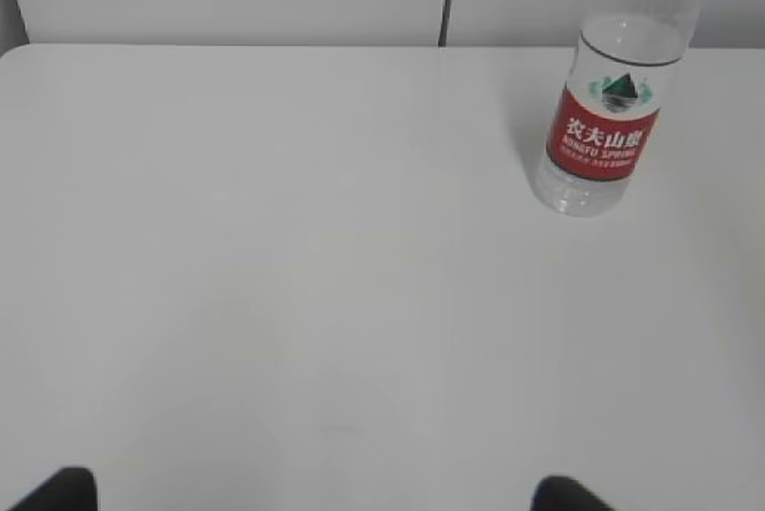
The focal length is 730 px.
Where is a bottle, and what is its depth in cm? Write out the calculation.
Location: (637, 33)
Edges: (569, 76), (658, 106)
Apparent size = sqrt((658 - 569)^2 + (106 - 76)^2) = 94 px
True size: about 5.8 cm
Depth = focal length * true size / apparent size = 730 * 5.8 / 94 = 45.0 cm
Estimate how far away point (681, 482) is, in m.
0.386
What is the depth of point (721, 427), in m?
0.408
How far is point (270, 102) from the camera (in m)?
0.643
